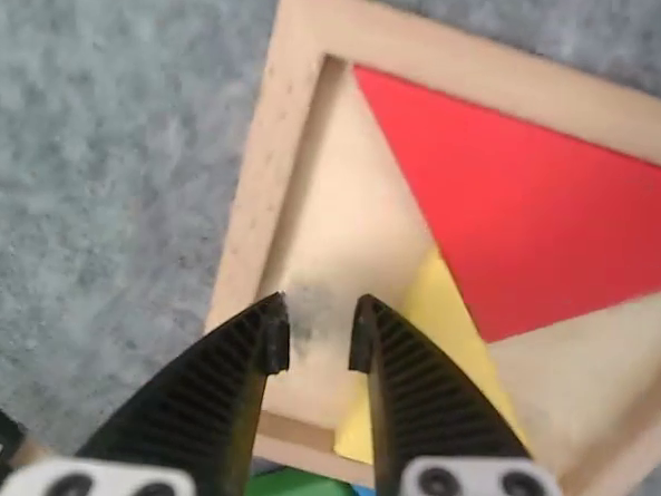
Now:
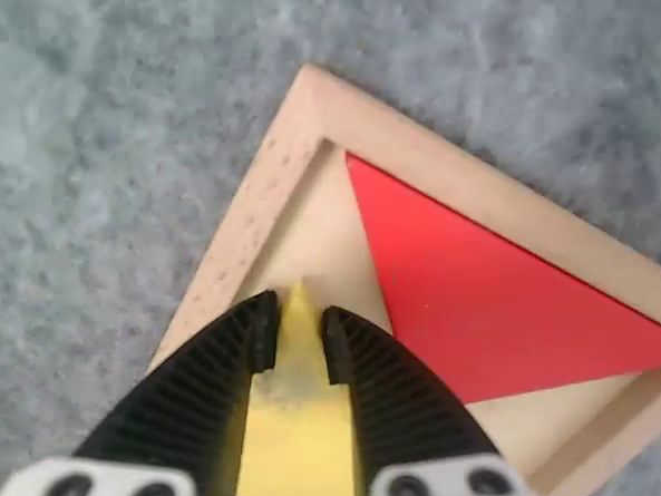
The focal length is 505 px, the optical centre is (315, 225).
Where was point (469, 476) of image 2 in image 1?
on the gripper
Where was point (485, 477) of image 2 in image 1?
on the gripper
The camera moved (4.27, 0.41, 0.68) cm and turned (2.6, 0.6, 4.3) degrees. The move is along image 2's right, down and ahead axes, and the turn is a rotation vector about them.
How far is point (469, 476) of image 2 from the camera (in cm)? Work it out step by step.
Same point in image 1: it moves with the camera, so can't triangulate
Estimated depth ≈ 7.5 cm
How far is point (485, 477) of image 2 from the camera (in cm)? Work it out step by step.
Same point in image 1: it moves with the camera, so can't triangulate
Estimated depth ≈ 7.6 cm
